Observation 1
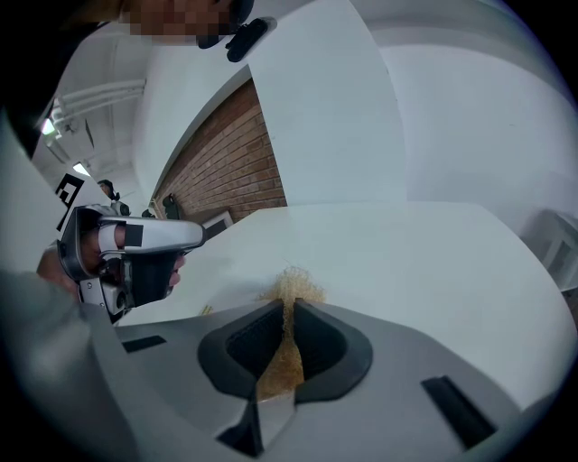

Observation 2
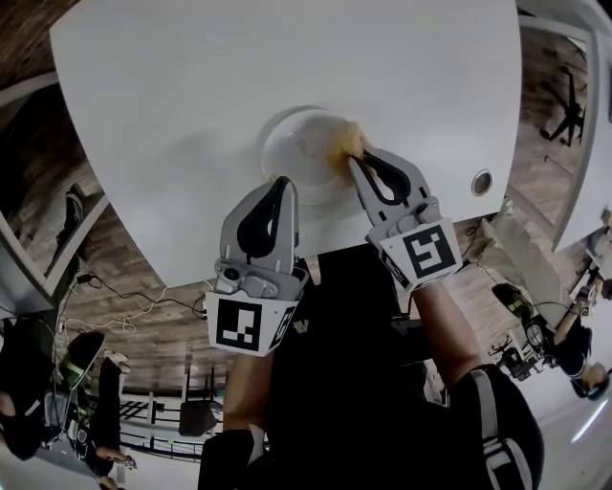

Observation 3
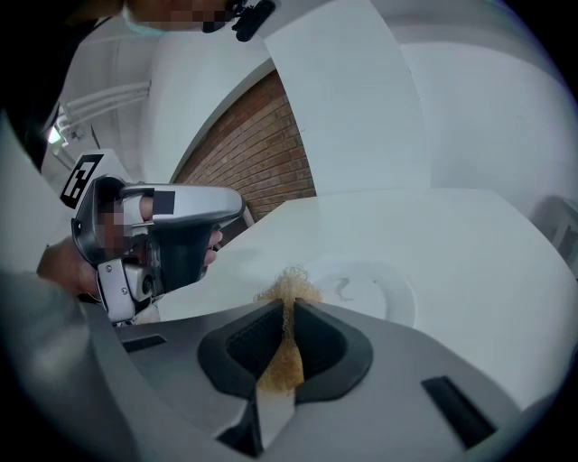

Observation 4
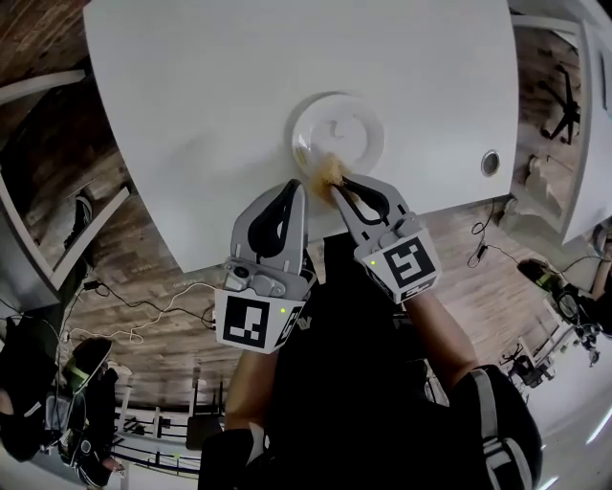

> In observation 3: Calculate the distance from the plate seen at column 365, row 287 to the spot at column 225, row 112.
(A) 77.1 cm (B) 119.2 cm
(B) 119.2 cm
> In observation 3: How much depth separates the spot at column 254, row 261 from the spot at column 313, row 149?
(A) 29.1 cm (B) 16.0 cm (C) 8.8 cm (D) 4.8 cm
(B) 16.0 cm
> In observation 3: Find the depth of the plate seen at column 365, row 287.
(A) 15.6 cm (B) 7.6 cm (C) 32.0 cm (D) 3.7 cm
(A) 15.6 cm
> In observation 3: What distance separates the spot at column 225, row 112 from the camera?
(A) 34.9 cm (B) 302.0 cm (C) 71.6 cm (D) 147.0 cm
(C) 71.6 cm
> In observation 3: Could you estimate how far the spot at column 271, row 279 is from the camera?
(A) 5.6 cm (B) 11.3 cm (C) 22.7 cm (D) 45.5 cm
(C) 22.7 cm
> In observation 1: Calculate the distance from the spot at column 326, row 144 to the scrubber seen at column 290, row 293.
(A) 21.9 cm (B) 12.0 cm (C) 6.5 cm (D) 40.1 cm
(D) 40.1 cm
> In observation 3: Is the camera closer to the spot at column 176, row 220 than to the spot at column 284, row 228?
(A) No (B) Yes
(B) Yes
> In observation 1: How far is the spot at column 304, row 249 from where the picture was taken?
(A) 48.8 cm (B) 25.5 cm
(B) 25.5 cm
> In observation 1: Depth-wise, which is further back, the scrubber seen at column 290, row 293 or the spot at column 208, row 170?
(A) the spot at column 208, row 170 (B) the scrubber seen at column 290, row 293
(A) the spot at column 208, row 170
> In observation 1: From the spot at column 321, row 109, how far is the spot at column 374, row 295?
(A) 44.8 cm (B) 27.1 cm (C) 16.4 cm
(A) 44.8 cm
